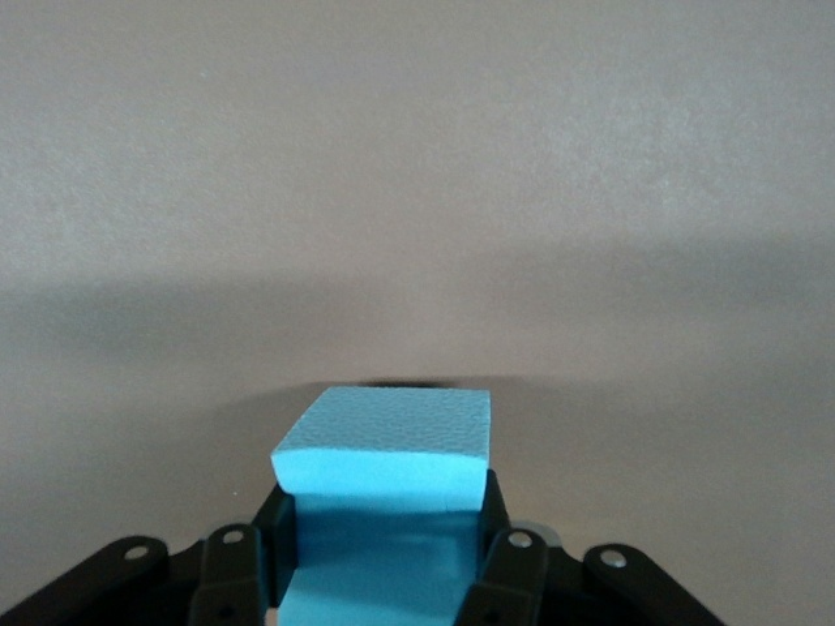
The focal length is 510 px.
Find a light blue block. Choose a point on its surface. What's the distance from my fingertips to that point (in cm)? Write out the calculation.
Where the fingertips would meet: at (389, 509), depth ~ 16.4 cm
Light blue block: at (381, 466), depth ~ 12.9 cm
Forward = object depth - fingertip depth = 12.9 - 16.4 = -3.5 cm
Right of the fingertips ~ 0.0 cm
Down from the fingertips ~ -2.4 cm
Straight-line distance = sqrt(forward**2 + right**2 + down**2) = sqrt((-3.5)**2 + 0.0**2 + (-2.4)**2) = 4.2 cm
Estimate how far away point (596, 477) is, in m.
0.22
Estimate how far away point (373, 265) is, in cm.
20.0
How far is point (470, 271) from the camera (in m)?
0.20
